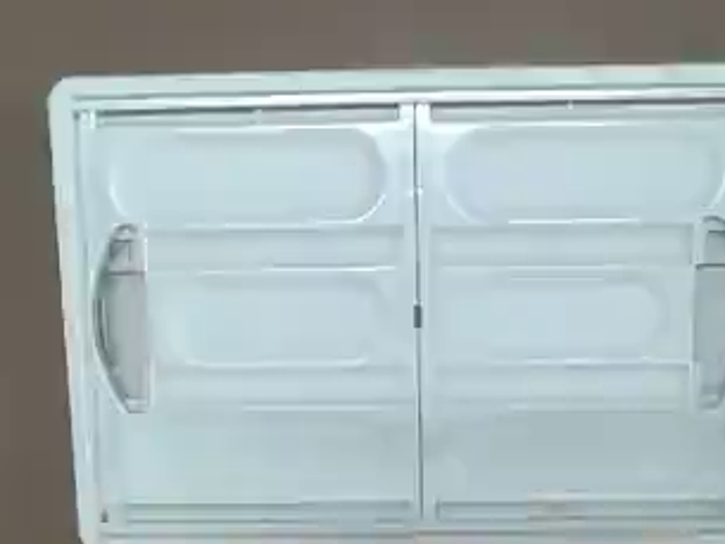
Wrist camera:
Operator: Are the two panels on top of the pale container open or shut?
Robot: The two panels are shut, meeting along a seam in the middle.
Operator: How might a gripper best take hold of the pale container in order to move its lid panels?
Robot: It should grip one of the curved grey handles at the sides and pull gently.
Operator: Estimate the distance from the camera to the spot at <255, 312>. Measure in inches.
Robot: 21.8 inches
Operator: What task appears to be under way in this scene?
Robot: Possibly opening or inspecting a closed container
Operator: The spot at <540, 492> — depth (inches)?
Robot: 21.2 inches
